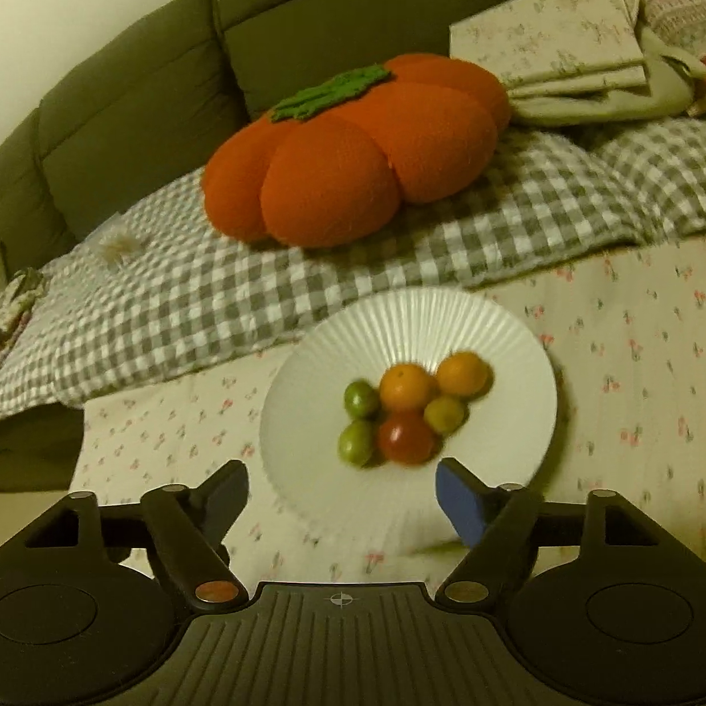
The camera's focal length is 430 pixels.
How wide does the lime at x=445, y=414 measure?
about 2.8 cm
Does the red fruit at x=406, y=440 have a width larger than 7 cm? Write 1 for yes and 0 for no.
0
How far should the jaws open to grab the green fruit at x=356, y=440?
about 2.5 cm
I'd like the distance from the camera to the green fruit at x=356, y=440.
about 28.8 cm
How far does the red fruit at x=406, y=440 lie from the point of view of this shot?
about 28.1 cm
